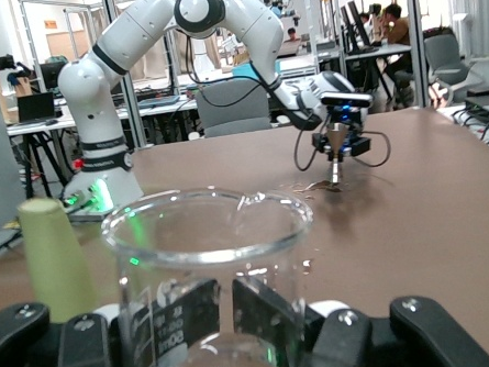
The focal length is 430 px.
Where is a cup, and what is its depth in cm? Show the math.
Position in the image: (212, 312)
Edges: (119, 285), (299, 285)
Size in pixels = 299 - 119 = 180 px
True size ≈ 4.2 cm
Distance = focal length × true size / size in pixels = 430 × 4.2 / 180 = 10.0 cm
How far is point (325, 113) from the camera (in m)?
1.089
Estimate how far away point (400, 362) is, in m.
0.095
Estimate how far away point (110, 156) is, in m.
1.075
